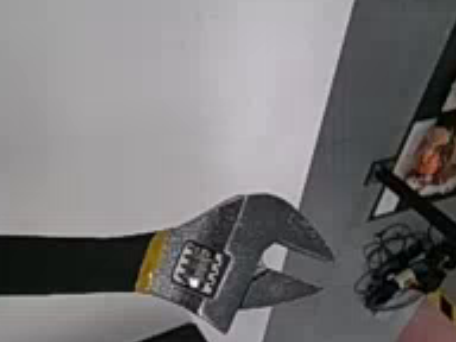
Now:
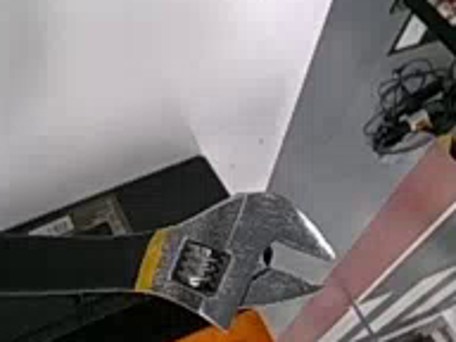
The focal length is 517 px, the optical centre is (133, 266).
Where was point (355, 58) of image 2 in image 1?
[337, 224]
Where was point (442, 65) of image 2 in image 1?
[420, 229]
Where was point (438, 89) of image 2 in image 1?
[419, 250]
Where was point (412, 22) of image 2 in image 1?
[385, 193]
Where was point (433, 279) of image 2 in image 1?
out of view
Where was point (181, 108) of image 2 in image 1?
hidden
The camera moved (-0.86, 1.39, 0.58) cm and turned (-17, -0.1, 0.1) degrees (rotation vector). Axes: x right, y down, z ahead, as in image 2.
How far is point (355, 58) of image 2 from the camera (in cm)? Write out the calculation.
Match in image 1: (337, 224)
Lens distortion: small
Without the rotation = (337, 224) rotated by (17, 0.1, -0.1) degrees = (353, 60)
Parallax in x = 353 − 355 = -2 px, too small to triangulate
Depth by eye ≈ 181.1 cm
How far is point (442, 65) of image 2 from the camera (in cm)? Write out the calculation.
Match in image 1: (420, 229)
Lens distortion: too large to triangulate
Depth by eye ≈ 205.9 cm
